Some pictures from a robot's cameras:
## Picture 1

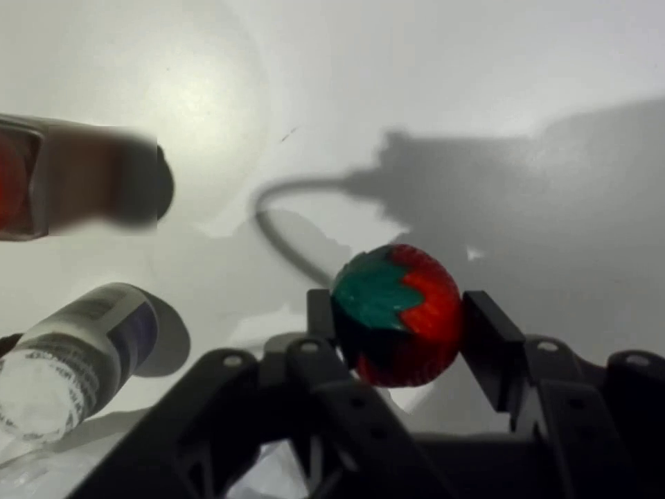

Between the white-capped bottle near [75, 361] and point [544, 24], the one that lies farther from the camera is point [544, 24].
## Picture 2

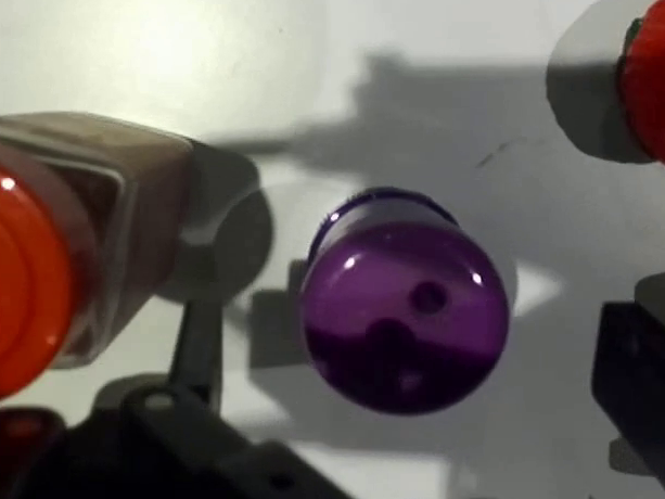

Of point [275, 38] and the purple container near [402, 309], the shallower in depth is the purple container near [402, 309].
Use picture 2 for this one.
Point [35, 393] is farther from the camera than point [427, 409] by 2.5 in.
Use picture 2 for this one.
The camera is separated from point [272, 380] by 9.4 in.
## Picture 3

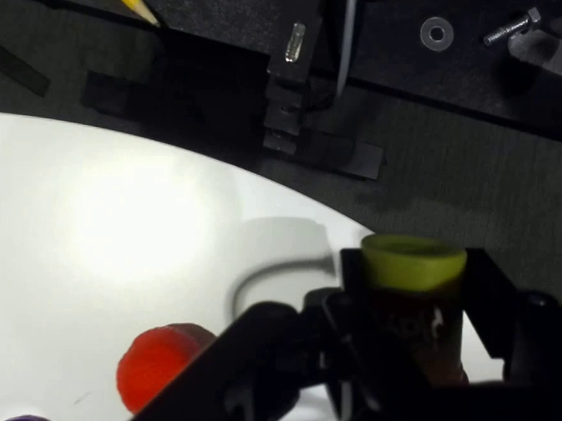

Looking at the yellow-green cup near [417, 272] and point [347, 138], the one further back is point [347, 138].
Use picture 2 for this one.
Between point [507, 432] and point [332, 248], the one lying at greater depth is point [507, 432].
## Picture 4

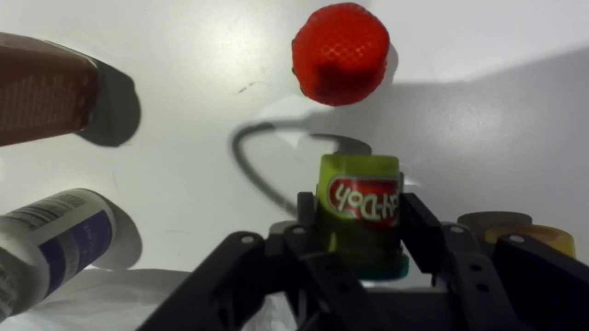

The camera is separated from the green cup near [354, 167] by 5.7 in.
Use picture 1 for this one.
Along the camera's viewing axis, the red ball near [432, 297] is 6.1 in out.
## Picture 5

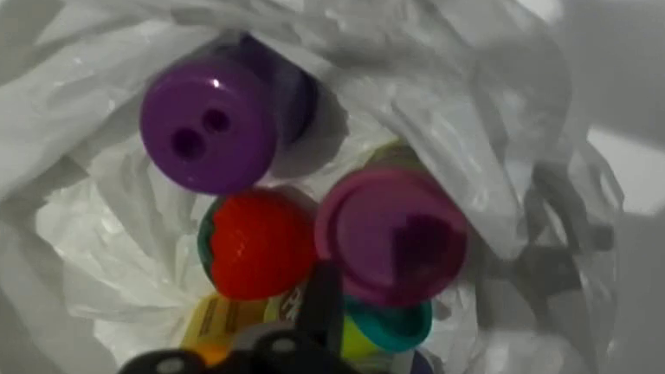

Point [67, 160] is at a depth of 11.3 in.
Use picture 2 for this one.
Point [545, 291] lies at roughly 9.2 in from the camera.
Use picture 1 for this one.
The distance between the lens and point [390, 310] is 5.9 in.
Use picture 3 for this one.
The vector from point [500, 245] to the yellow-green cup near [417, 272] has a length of 40.5 in.
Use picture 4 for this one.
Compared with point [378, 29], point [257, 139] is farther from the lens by 2.4 in.
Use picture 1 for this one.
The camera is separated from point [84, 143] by 8.2 in.
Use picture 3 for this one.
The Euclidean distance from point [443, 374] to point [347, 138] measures 38.6 in.
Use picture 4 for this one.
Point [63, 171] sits 8.3 in from the camera.
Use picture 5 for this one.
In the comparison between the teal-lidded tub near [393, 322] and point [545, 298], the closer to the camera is point [545, 298].
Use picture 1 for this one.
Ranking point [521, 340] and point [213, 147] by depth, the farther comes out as point [213, 147].
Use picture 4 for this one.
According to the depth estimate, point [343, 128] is 7.5 in from the camera.
